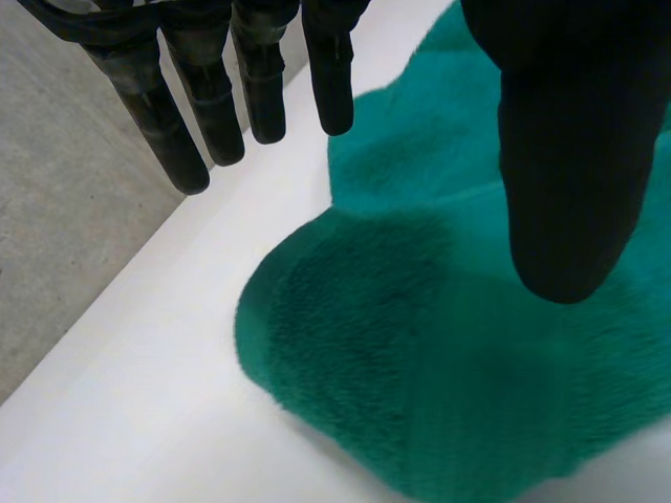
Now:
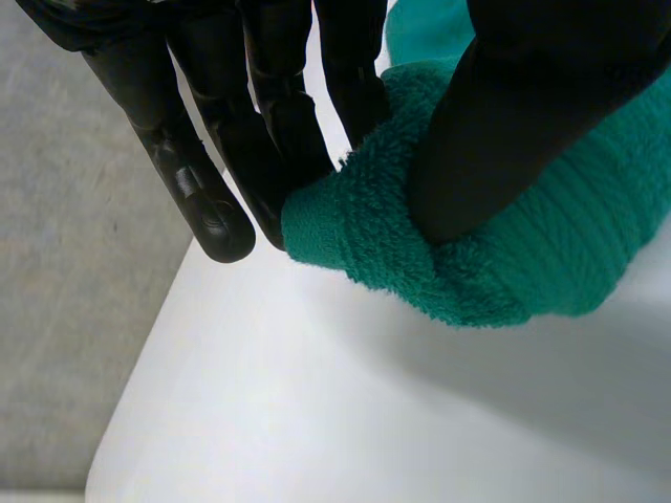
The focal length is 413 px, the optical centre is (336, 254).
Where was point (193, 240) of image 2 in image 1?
[93, 304]
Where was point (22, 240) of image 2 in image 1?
out of view
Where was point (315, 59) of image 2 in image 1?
[273, 146]
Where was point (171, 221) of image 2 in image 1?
[73, 278]
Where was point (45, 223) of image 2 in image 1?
out of view
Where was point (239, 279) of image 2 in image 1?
[121, 362]
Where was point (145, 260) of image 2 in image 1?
[25, 316]
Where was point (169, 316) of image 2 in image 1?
[29, 391]
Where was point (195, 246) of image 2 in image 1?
[92, 312]
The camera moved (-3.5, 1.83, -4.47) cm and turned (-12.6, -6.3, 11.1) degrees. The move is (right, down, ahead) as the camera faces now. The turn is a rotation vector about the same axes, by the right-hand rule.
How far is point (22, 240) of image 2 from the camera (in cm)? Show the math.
In image 1: out of view, so can't triangulate
Depth: about 49.6 cm
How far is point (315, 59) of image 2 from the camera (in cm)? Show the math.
In image 1: (273, 146)
Lens distortion: small
Without the rotation = (273, 146) rotated by (12.6, 6.3, -11.1) degrees = (285, 55)
Parallax in x = 285 - 315 = -30 px
Pixels from centre = 285 - 336 = -51 px
Depth = (focal length * move right - pixels from centre * move ahead) / parallax = (413 * (-3.5) - (-51) * (-4.47)) / (-30) = (-1445.5 - 227.97) / (-30) = -1673.47 / (-30) = 55.8 cm
